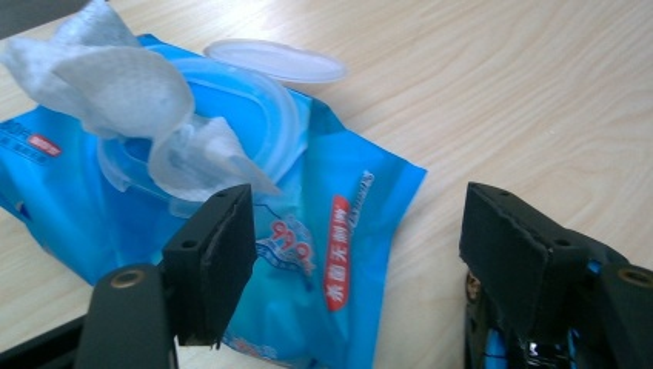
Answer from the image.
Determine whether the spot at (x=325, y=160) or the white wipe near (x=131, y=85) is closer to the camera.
The white wipe near (x=131, y=85).
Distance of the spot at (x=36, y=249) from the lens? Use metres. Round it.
0.19 metres.
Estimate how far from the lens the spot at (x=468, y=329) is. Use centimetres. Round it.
17 centimetres.
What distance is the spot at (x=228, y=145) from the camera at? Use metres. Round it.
0.14 metres.
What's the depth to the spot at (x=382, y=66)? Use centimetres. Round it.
26 centimetres.
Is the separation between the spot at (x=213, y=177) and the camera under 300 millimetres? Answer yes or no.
Yes.
